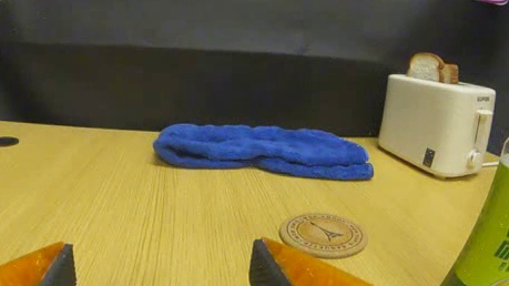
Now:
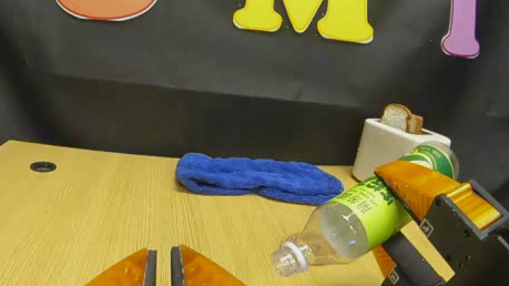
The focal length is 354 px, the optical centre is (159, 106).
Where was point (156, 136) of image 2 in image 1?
[146, 111]
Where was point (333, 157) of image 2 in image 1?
[353, 129]
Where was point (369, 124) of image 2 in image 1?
[395, 80]
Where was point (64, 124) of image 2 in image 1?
[43, 101]
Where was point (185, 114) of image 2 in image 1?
[172, 79]
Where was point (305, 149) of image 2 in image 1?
[319, 119]
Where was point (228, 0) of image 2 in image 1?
out of view
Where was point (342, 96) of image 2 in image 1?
[357, 50]
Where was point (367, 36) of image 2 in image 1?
out of view
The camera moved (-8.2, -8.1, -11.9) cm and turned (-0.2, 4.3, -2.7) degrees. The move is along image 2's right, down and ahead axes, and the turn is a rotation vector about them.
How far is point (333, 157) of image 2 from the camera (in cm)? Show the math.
Same point in image 1: (353, 129)
Lens distortion: too large to triangulate
Depth: about 75.9 cm
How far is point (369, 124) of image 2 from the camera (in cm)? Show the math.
Same point in image 1: (395, 80)
Lens distortion: too large to triangulate
Depth: about 67.7 cm
